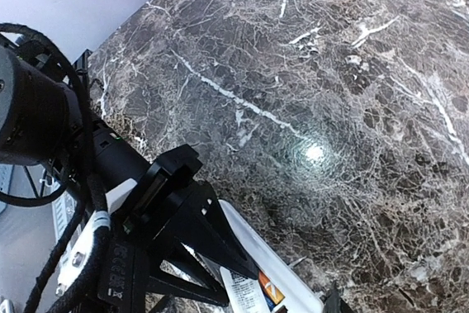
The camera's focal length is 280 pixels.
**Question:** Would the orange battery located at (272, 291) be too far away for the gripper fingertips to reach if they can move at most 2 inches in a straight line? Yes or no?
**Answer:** Yes.

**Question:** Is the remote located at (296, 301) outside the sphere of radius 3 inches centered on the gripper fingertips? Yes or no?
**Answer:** Yes.

